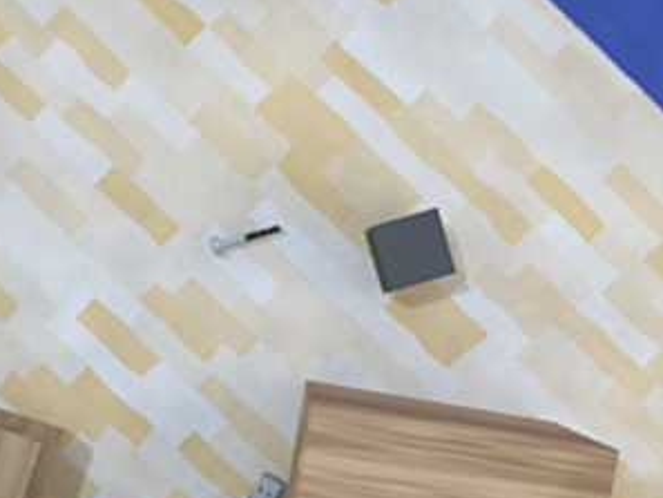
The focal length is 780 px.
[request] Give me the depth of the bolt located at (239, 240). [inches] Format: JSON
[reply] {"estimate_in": 11.8}
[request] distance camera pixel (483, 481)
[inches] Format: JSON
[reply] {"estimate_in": 9.6}
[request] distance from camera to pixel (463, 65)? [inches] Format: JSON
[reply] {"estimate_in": 12.4}
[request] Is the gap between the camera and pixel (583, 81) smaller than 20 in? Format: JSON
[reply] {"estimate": true}
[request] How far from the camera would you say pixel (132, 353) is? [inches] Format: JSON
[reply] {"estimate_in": 11.8}
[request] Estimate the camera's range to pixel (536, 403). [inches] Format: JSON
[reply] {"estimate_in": 12.1}
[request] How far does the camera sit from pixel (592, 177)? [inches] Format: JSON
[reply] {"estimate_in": 12.4}
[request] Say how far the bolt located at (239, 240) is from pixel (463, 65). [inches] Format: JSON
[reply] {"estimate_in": 4.4}
